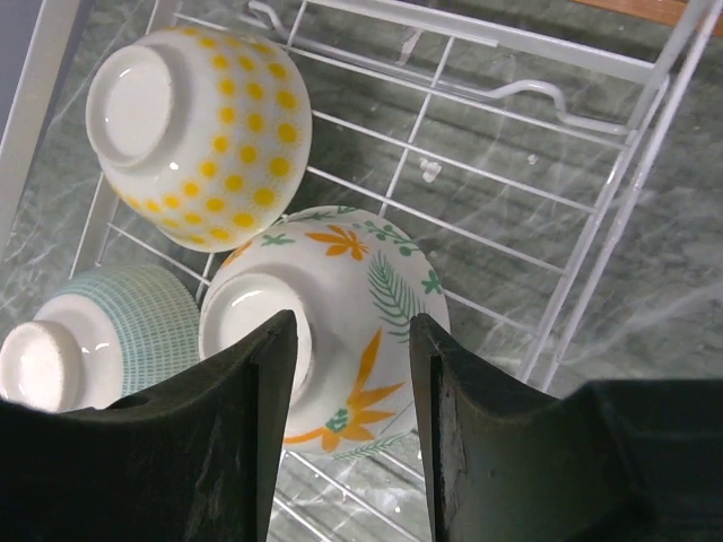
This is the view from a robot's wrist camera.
**Please compute the straight-line distance between the leaf-patterned bowl @ <339, 305> and pixel <499, 72>. A rough figure will do. Reply in plain English. Don't guess: give N/A if it isn't shown.**
Best guess: 16 centimeters.

**dist pixel <121, 92> to pixel <592, 320>? A rough figure will do. Reply in plain English.**
They're about 24 centimeters apart.

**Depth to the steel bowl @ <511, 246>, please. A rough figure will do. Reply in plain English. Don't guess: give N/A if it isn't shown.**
N/A

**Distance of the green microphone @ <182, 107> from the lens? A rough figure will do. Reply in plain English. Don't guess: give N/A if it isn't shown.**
N/A

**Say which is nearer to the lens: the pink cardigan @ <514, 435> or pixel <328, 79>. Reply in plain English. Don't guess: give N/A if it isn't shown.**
N/A

